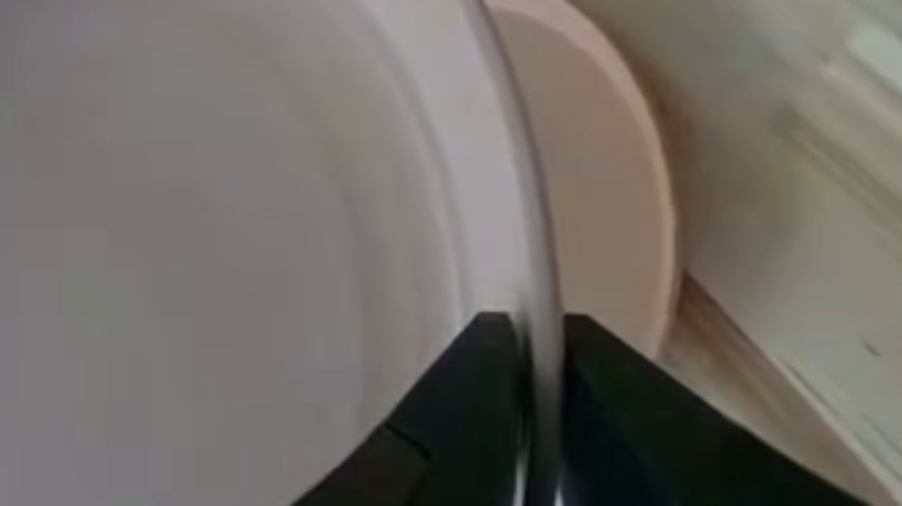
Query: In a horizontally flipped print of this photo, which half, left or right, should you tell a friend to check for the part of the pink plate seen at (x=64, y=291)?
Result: right
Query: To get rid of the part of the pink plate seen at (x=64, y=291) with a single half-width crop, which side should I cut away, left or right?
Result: left
